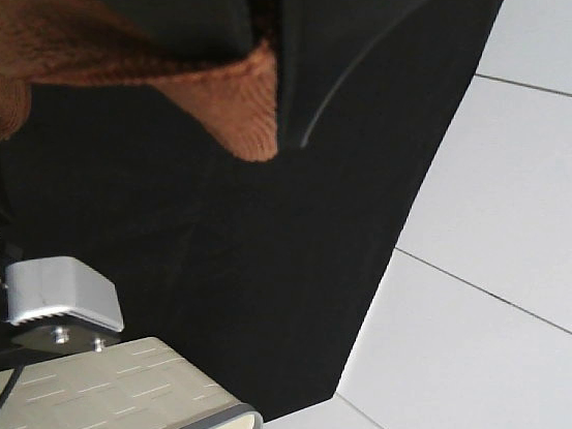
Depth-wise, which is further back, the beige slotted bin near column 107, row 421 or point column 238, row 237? point column 238, row 237
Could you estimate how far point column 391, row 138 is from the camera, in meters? 0.968
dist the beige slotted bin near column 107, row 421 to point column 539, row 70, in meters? 0.904
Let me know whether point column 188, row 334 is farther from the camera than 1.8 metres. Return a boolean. False
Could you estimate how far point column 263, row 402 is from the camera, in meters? 1.001
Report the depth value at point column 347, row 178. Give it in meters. 0.920
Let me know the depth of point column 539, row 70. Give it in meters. 0.951
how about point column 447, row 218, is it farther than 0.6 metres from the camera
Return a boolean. True
